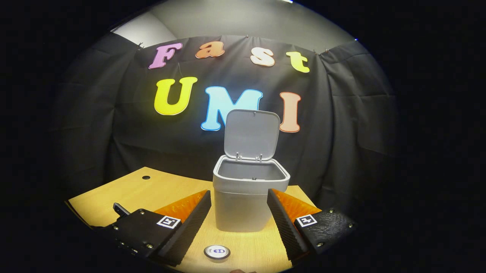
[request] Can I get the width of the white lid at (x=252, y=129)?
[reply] Around 18.9 centimetres.
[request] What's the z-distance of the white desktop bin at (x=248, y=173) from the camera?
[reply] Around 44.2 centimetres.
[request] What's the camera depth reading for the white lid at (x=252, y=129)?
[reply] Around 40.9 centimetres.
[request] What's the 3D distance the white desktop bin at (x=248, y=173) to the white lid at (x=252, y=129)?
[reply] Around 19.0 centimetres.
